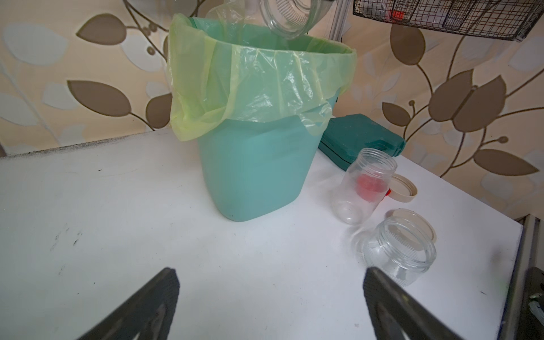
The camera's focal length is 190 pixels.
Looking at this photo, what's the depth of the tall jar near x=363, y=188? Give it in centimetres. Digits only.
Answer: 32.4
how long is the thing, the tall jar near x=363, y=188
Give it in centimetres. Digits only.
Answer: 14.1
